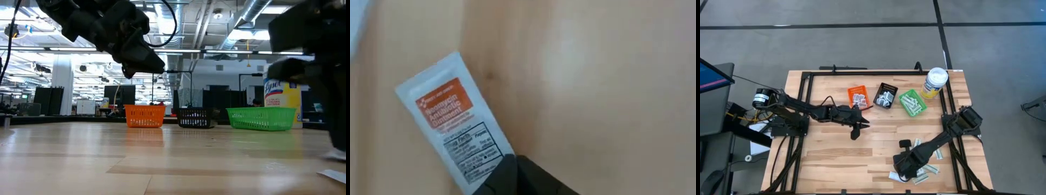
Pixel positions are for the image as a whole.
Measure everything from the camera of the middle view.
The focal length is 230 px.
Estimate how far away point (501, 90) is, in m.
0.107
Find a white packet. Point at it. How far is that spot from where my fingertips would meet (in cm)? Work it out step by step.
Where the fingertips would meet: at (517, 163), depth ≈ 10.9 cm
White packet: at (482, 169), depth ≈ 10.9 cm
Ahead = object depth - fingertip depth = 10.9 - 10.9 = 0.0 cm
Right of the fingertips ≈ -1.6 cm
Down from the fingertips ≈ 0.3 cm
Straight-line distance = √(ahead² + right² + down²) = √(0.0² + (-1.6)² + 0.3²) = 1.6 cm
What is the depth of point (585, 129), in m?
0.113
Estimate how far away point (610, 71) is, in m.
0.109
